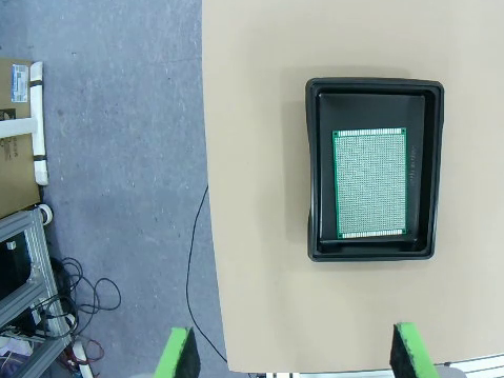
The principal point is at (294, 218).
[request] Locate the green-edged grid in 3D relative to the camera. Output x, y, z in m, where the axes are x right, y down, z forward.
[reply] (0.081, -0.066, 0.397)
